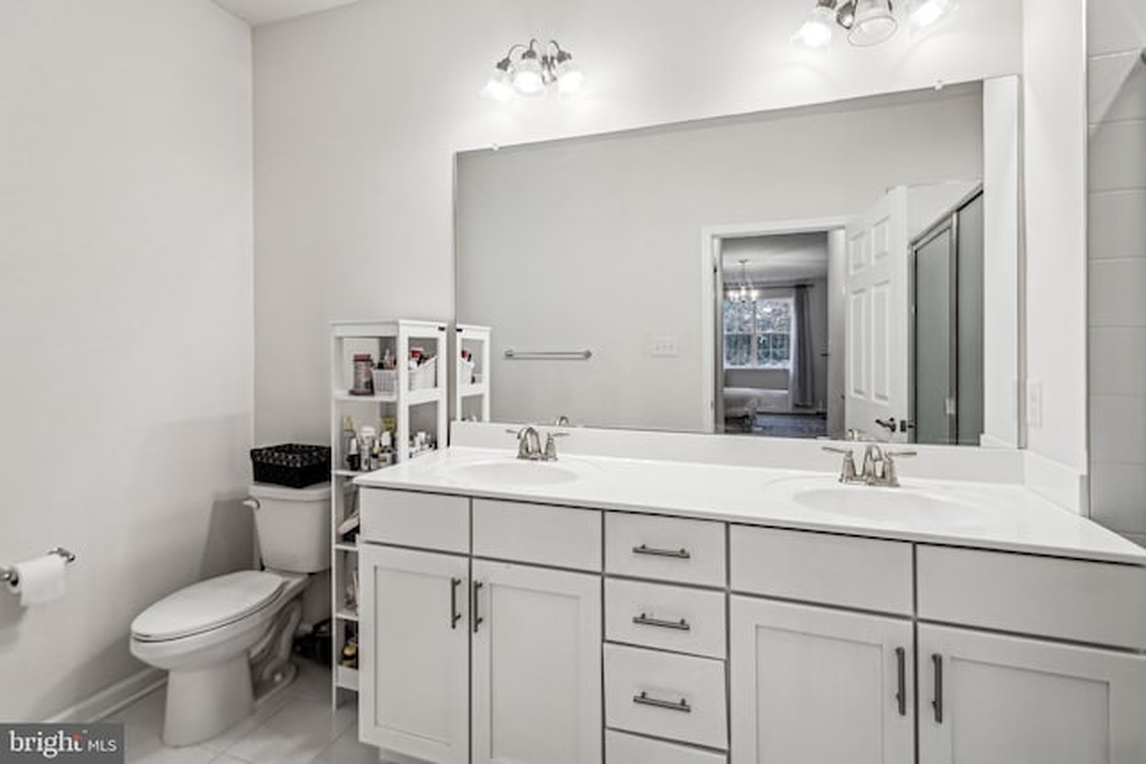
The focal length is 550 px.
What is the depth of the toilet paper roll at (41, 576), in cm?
160.9
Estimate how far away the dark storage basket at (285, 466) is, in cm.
211.7
